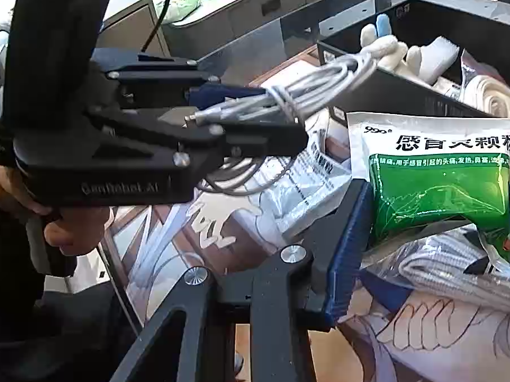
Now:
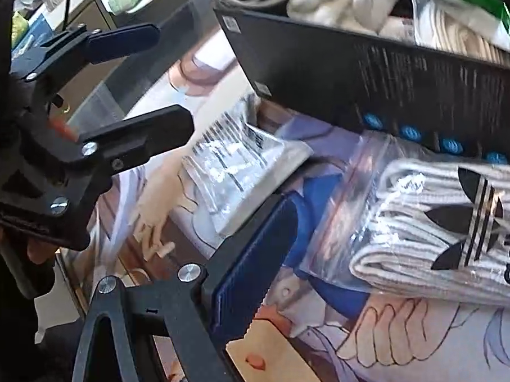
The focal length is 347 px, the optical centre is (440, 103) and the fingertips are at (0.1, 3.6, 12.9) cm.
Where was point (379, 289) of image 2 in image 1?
[420, 287]
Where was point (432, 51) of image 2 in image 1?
[477, 112]
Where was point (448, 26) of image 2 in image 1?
[485, 97]
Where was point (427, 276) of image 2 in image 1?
[458, 281]
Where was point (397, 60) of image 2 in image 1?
[453, 115]
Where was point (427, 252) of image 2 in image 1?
[461, 262]
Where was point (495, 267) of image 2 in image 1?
out of view
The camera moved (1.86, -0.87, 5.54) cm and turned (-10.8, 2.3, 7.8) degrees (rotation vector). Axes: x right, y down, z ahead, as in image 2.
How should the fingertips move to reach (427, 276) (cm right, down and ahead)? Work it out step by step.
In image 1: (458, 281)
Lens distortion: large, but it mostly cancels out here
Corrected for the turn = (458, 281) rotated by (10.8, -2.3, -7.8) degrees = (461, 202)
Shift in y = 202 − 276 = -74 px
Pixels from centre = 202 − 103 = 99 px
Depth = (focal length × move down − pixels from centre × move ahead) ÷ shift = (347 × (-0.87) − 99 × 5.54) ÷ (-74) = (-301.89 − 548.46) ÷ (-74) = -850.35 ÷ (-74) = 11.5 cm
Right of the camera ≈ -0.5 cm
Down from the camera ≈ 6.3 cm
From the fingertips = (right, down, depth) − fingertips = (-0.5, 6.3, 11.5) − (0.1, 3.6, 12.9) = (-0.6, 2.7, -1.4) cm
Between the fingers? no
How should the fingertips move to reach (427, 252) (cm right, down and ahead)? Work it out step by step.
In image 1: (461, 262)
Lens distortion: too large to triangulate
Depth ≈ 12.6 cm
Right of the camera ≈ -0.5 cm
Down from the camera ≈ 5.8 cm
From the fingertips = (right, down, depth) − fingertips = (-0.5, 5.8, 12.6) − (0.1, 3.6, 12.9) = (-0.6, 2.2, -0.3) cm
Between the fingers? no
